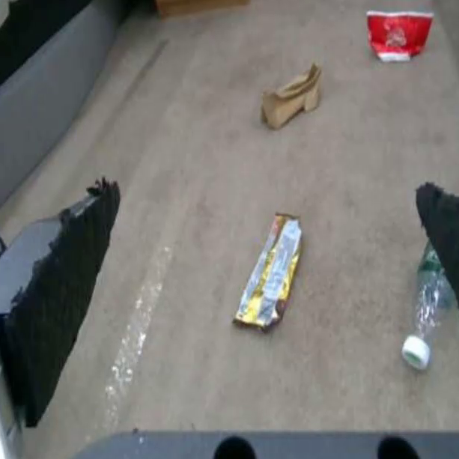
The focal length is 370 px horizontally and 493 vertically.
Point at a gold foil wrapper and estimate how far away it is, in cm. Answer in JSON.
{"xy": [267, 290], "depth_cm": 59.7}
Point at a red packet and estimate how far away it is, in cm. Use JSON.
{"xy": [397, 33], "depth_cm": 96.5}
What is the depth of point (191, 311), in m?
0.620
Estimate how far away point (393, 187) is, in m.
0.698
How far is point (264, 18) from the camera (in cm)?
136.1
